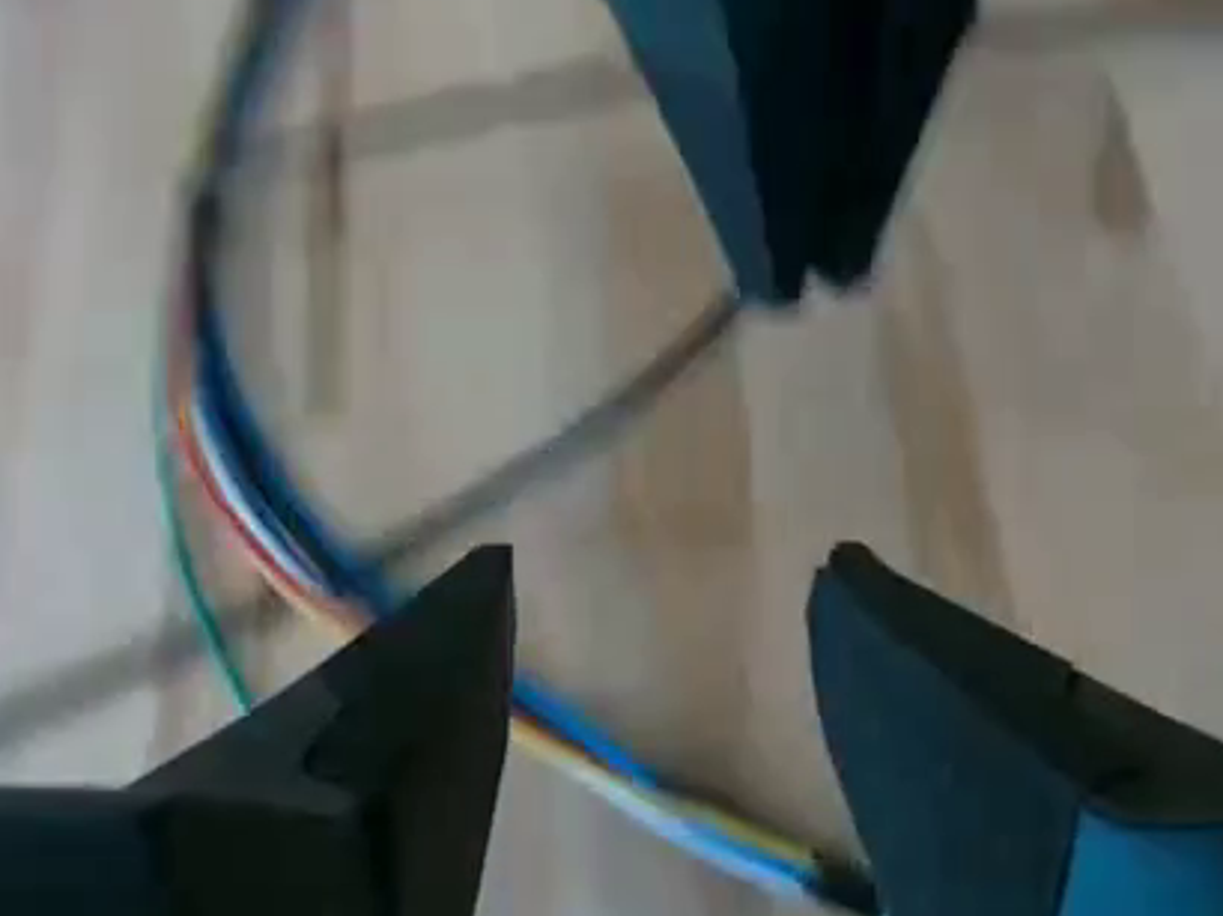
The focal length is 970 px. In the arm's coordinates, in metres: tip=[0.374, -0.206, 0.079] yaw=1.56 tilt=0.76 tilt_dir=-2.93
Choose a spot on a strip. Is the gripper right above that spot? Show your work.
Strip: pixel (696, 344)
Going straight down, the gripper lands at: (711, 688)
Offset right in the image ≈ 0.001 m
Offset up in the image ≈ 0.073 m
Image right, in the arm's axes = (cos(yaw), sin(yaw)) = (cos(1.56), sin(1.56)) = (0.011, 1.000)
Image up, in the arm's axes = (-sin(yaw), cos(yaw)) = (-1.000, 0.011)
Move = offset right × image right + offset up × image up = 0.001 × (0.011, 1.000) + 0.073 × (-1.000, 0.011) = (-0.073, 0.002) m
Goal = tip + move = (0.374, -0.206) + (-0.073, 0.002) = (0.301, -0.204) m
Distance to move = √((-0.073)² + 0.002²) = 0.073 m
Lined up (within 0.02 m)? 0.073 ≥ 0.02, so no
